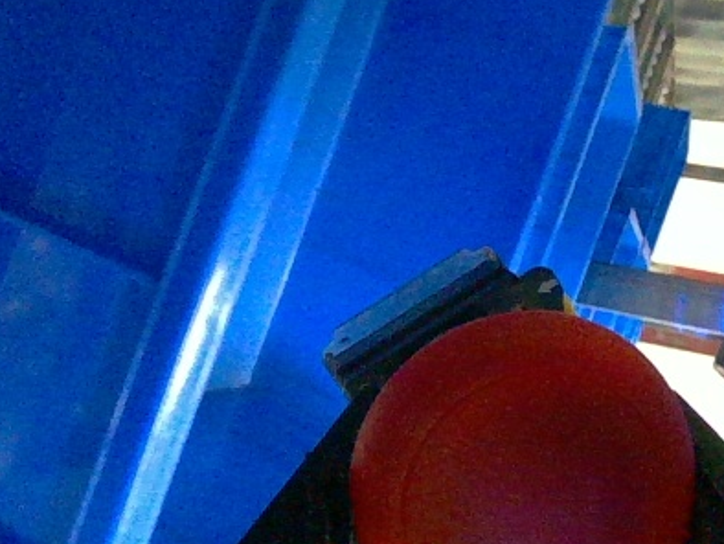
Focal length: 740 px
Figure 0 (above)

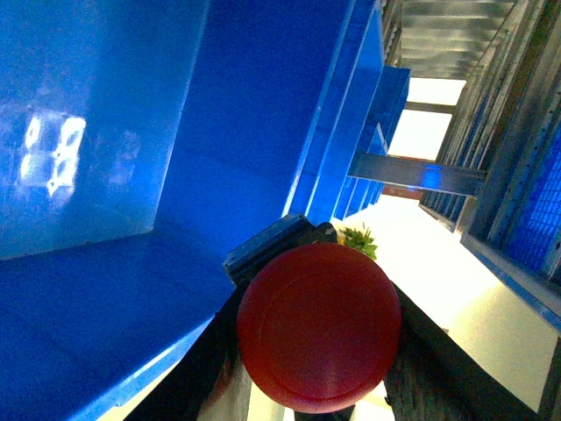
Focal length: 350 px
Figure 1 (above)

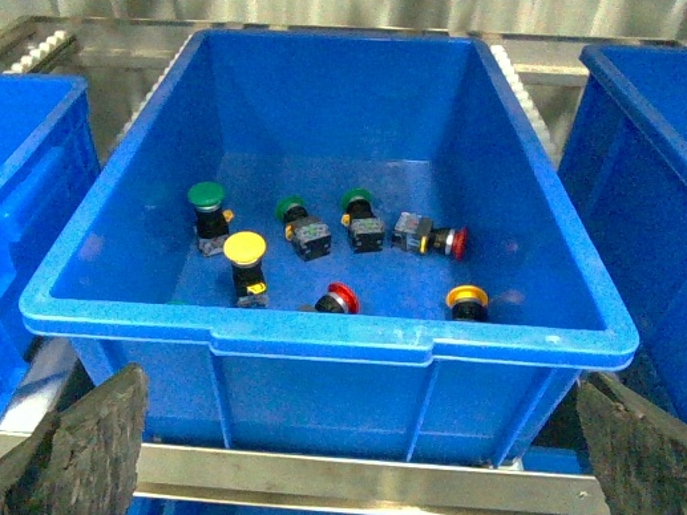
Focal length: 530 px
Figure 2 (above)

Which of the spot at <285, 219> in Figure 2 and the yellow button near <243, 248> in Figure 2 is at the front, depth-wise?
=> Looks like the yellow button near <243, 248> in Figure 2.
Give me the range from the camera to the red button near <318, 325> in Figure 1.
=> It's 7.4 cm away.
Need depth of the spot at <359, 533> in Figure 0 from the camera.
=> About 6.9 cm.
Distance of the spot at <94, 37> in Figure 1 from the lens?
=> Looks like 28.8 cm.
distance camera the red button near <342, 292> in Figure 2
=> Approximately 50.5 cm.
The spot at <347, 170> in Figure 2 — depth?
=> Depth: 73.4 cm.
